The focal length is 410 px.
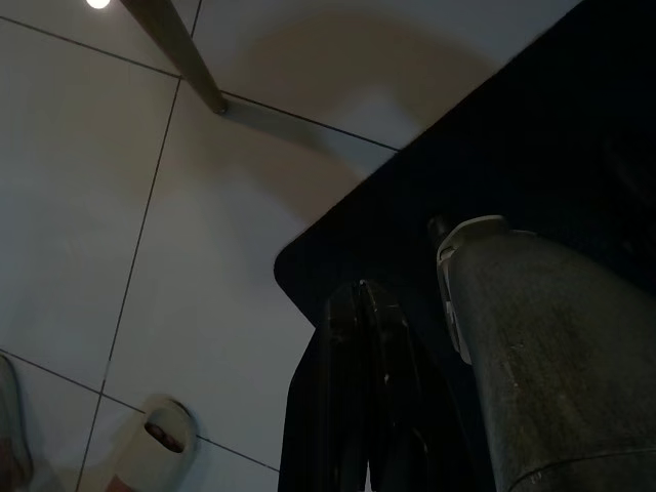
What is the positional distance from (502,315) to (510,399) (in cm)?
3.6

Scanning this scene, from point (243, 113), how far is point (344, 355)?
0.555 m

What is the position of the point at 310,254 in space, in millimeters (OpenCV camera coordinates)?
(-28, 12, 602)

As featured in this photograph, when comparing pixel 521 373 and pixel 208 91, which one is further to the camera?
pixel 208 91

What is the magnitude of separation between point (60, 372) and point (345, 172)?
0.559 m

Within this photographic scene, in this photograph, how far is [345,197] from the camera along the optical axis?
1.917 feet

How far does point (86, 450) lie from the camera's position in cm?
67.6

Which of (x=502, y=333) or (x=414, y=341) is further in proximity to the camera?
(x=502, y=333)

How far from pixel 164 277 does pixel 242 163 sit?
21.4cm

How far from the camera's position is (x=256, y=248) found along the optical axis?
604 mm

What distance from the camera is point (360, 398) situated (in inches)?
2.74

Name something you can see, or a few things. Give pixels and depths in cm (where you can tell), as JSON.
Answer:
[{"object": "slipper", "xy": [154, 462], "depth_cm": 60.8}, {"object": "tiled floor", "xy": [112, 204]}, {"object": "dark mat", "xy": [532, 154]}, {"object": "bench leg", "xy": [173, 46], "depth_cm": 35.0}]

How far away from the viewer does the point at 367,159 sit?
22.57 inches

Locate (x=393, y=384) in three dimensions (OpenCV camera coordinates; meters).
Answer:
(0.011, 0.023, 0.068)

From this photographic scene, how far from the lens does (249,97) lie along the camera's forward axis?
1.877ft

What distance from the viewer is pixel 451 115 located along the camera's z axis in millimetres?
565

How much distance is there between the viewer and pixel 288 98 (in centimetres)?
56.9

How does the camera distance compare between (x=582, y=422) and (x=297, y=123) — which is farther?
(x=297, y=123)
